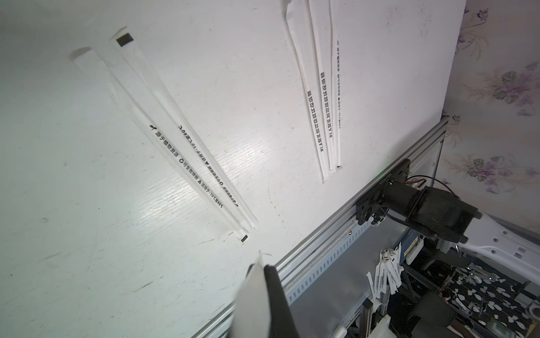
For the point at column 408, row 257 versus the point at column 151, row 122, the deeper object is the point at column 408, row 257.
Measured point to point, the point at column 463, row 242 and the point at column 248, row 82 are 43.0 cm apart.
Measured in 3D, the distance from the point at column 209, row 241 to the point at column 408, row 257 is 91.0 cm.
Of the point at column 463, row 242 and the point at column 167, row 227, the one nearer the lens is the point at column 167, row 227.
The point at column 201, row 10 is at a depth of 15.8 cm.
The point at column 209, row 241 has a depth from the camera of 24.2 cm.
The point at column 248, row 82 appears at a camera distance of 20.1 cm.
